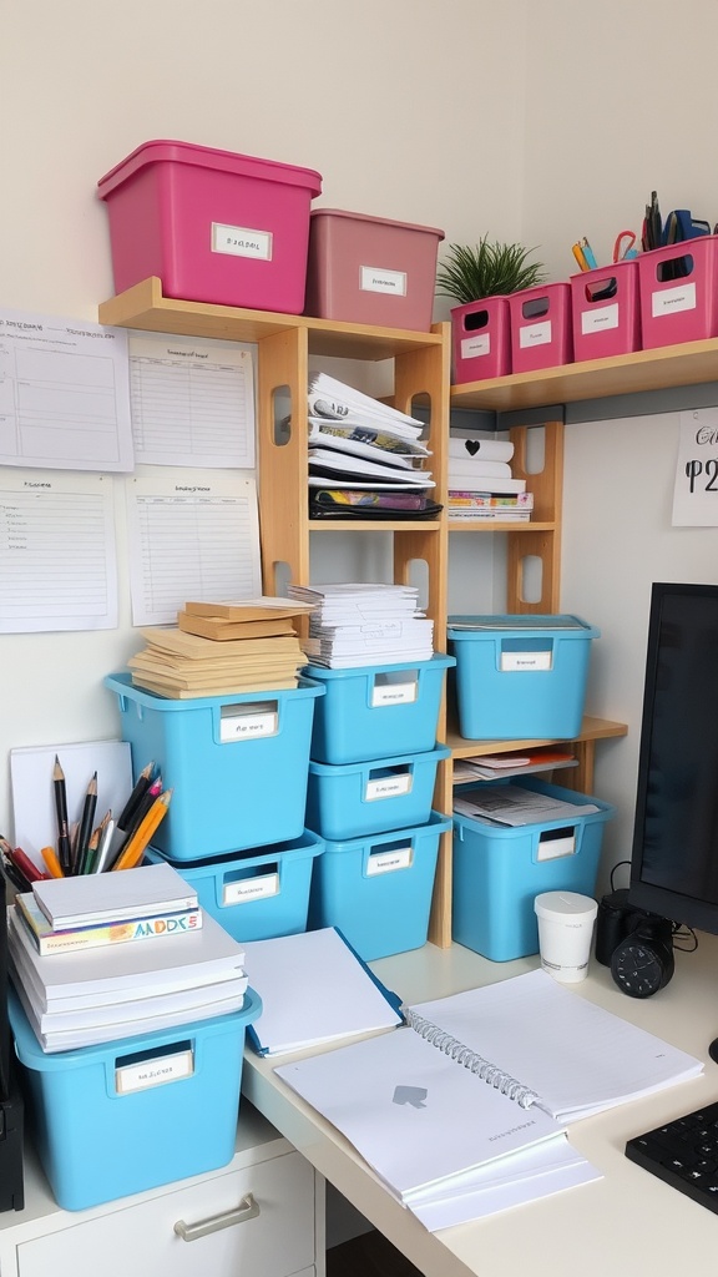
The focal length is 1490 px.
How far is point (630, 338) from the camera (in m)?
2.02
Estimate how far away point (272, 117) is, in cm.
220.8
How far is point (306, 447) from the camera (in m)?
2.05
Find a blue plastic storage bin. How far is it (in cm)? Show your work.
Position in the image: (134, 1105)
Edges: (36, 1135), (241, 1071)
Apparent size = √((241 − 36)² + (1135 − 1071)²) = 215 px
True size ≈ 24.0 cm
Depth = focal length × true size / apparent size = 1490 × 24.0 / 215 = 166.3 cm
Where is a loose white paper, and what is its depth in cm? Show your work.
Position in the image: (191, 543)
Edges: (134, 624), (246, 478)
Apparent size = √((246 − 134)² + (624 − 478)²) = 184 px
True size ≈ 26.9 cm
Depth = focal length × true size / apparent size = 1490 × 26.9 / 184 = 217.8 cm
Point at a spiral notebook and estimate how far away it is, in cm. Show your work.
Position in the image: (483, 1094)
Edges: (334, 1124), (682, 1051)
Apparent size = √((682 − 334)² + (1124 − 1051)²) = 356 px
True size ≈ 41.0 cm
Depth = focal length × true size / apparent size = 1490 × 41.0 / 356 = 171.6 cm
